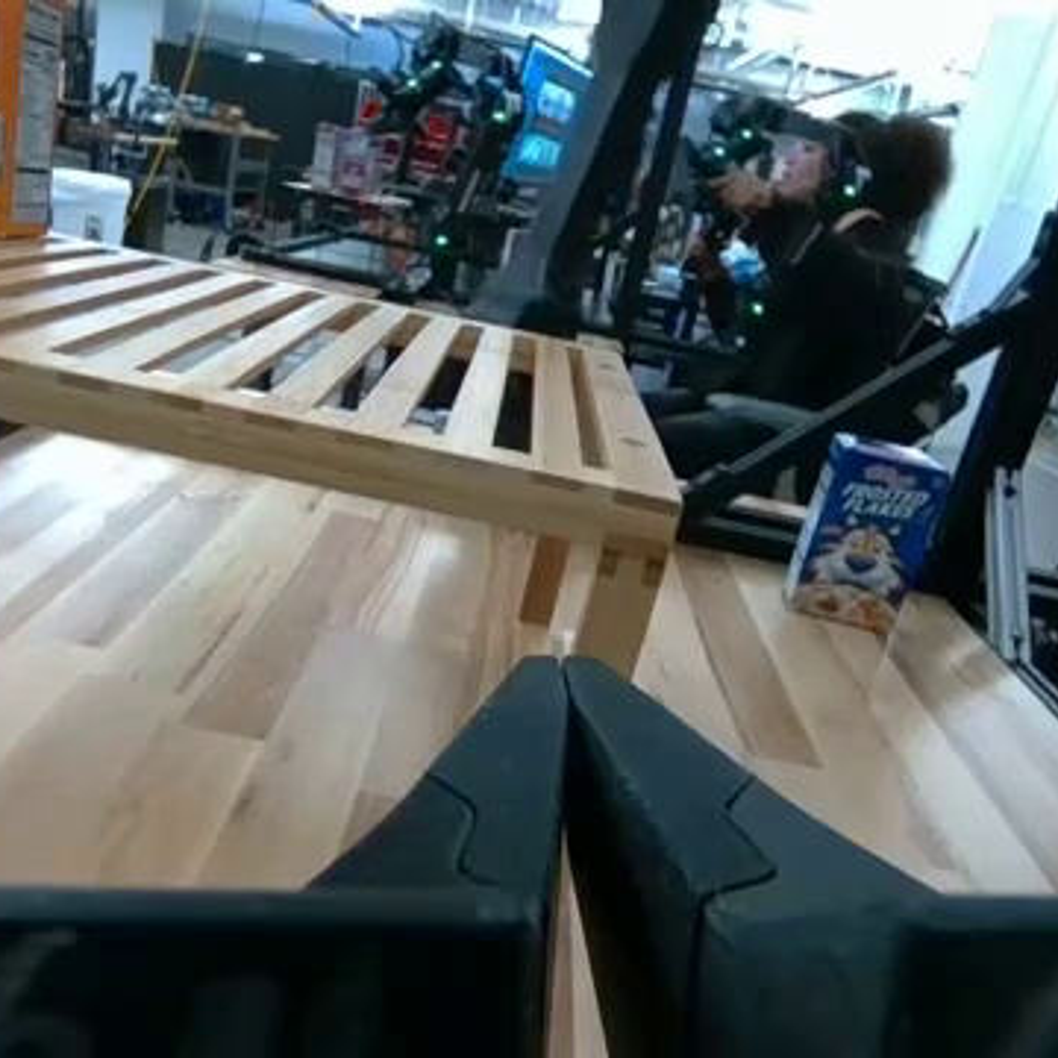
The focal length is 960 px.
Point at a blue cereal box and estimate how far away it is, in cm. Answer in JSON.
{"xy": [877, 501], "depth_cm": 63.9}
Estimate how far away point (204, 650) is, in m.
0.467
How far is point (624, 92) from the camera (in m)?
0.678
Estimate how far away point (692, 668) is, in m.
0.555
